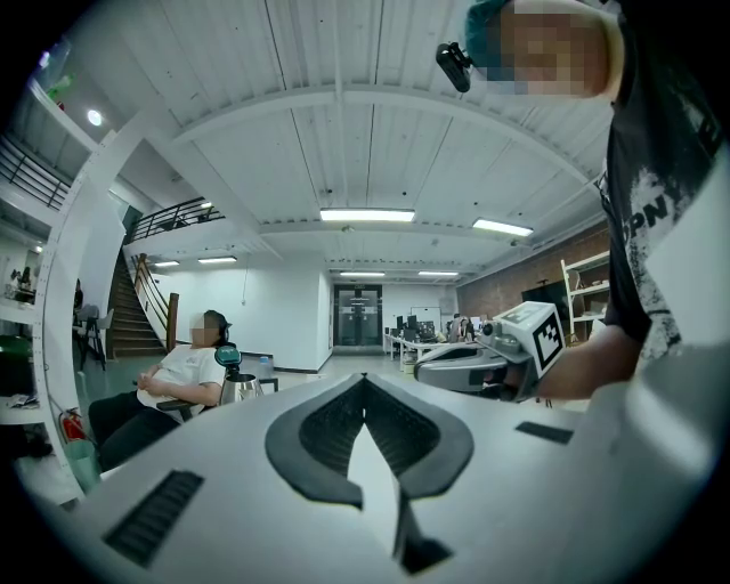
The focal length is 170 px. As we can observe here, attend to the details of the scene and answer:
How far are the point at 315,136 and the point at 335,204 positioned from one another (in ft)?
3.703

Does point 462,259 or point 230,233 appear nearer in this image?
point 230,233

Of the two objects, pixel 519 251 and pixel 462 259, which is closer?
pixel 519 251

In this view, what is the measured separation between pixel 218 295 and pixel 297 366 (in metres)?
2.793

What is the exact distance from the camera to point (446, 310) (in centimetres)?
484.2

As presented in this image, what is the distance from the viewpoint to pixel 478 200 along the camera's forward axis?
85.87 inches

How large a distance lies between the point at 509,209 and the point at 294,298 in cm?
469.0

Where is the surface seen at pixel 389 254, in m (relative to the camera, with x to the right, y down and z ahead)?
(0.663, -0.948, 4.384)

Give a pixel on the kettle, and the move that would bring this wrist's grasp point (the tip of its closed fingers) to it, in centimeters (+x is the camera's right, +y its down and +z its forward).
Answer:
[236,388], offset (-36.0, 21.6, 26.4)

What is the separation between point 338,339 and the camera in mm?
4723

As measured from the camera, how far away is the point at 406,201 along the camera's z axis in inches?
93.19

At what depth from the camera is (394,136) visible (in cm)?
137.0

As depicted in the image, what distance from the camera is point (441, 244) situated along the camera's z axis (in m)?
3.731

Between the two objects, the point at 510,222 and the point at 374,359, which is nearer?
the point at 510,222

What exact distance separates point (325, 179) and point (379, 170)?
0.688m

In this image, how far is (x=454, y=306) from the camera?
16.003 ft

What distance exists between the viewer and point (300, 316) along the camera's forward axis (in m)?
3.831

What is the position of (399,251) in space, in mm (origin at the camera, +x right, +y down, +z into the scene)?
(893, -996, 4180)
